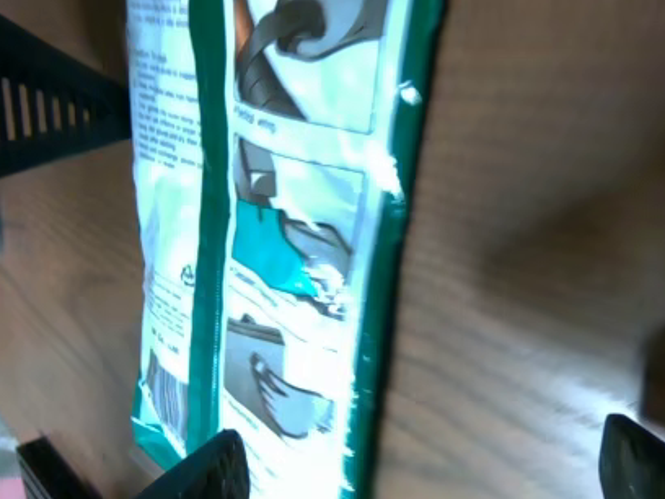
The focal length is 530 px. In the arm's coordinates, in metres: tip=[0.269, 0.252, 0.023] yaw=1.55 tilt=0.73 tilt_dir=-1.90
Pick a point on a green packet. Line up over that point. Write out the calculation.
Green packet: at (279, 67)
Going straight down, the gripper lands at: (512, 401)
Error right in the picture ≈ -0.069 m
Error up in the picture ≈ 0.079 m
Picture right, in the arm's axes = (cos(yaw), sin(yaw)) = (cos(1.55), sin(1.55)) = (0.021, 1.000)
Picture up, in the arm's axes = (-sin(yaw), cos(yaw)) = (-1.000, 0.021)
Move = error right × picture right + error up × picture up = -0.069 × (0.021, 1.000) + 0.079 × (-1.000, 0.021) = (-0.080, -0.067) m
New position = tip + move = (0.269, 0.252) + (-0.080, -0.067) = (0.189, 0.185) m
Distance to move = √((-0.080)² + (-0.067)²) = 0.104 m
Lined up before moving (within 0.02 m)? 0.104 ≥ 0.02, so no
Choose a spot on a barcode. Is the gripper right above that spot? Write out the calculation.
Barcode: at (167, 388)
Going straight down, the gripper lands at: (512, 401)
Error right in the picture ≈ -0.152 m
Error up in the picture ≈ -0.038 m (measured parallel to the ground, though from here the point appears above the landing spot)
Picture right, in the arm's axes = (cos(yaw), sin(yaw)) = (cos(1.55), sin(1.55)) = (0.021, 1.000)
Picture up, in the arm's axes = (-sin(yaw), cos(yaw)) = (-1.000, 0.021)
Move = error right × picture right + error up × picture up = -0.152 × (0.021, 1.000) + (-0.038) × (-1.000, 0.021) = (0.035, -0.153) m
New position = tip + move = (0.269, 0.252) + (0.035, -0.153) = (0.304, 0.099) m
Distance to move = √(0.035² + (-0.153)²) = 0.157 m
Lined up (within 0.02 m)? 0.157 ≥ 0.02, so no
